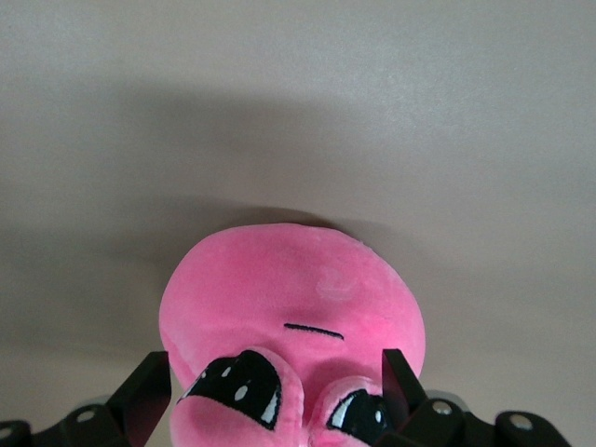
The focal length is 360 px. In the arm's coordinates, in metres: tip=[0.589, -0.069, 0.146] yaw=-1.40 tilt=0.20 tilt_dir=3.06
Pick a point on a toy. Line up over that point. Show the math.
Toy: pixel (280, 314)
Going straight down, the gripper lands at: (281, 322)
Offset right in the image ≈ -0.001 m
Offset up in the image ≈ 0.002 m
Image right, in the arm's axes = (cos(yaw), sin(yaw)) = (cos(-1.40), sin(-1.40)) = (0.170, -0.985)
Image up, in the arm's axes = (-sin(yaw), cos(yaw)) = (0.985, 0.170)
Move = offset right · image right + offset up · image up = -0.001 · (0.170, -0.985) + 0.002 · (0.985, 0.170) = (0.002, 0.001) m
Target = tip + move = (0.589, -0.069) + (0.002, 0.001) = (0.591, -0.068) m
Length of the move = √(0.002² + 0.001²) = 0.002 m
Already lined up (within 0.02 m)? 0.002 < 0.02, so yes
